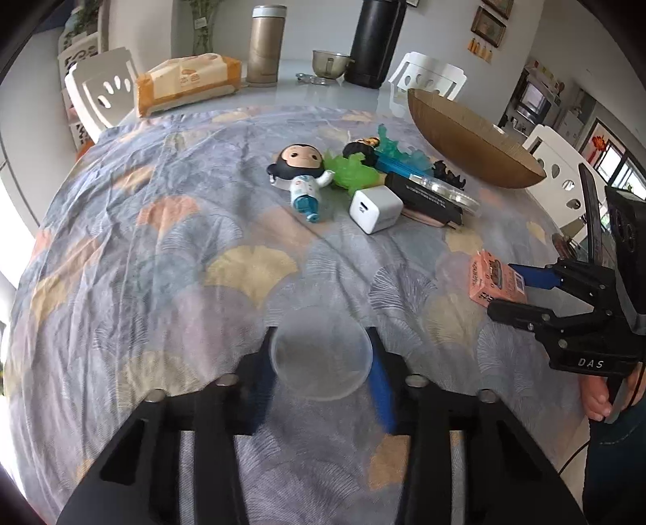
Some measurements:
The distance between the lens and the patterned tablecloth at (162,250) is 143 millimeters.
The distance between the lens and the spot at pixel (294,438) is 98 millimeters.
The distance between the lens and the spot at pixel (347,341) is 134 millimeters.
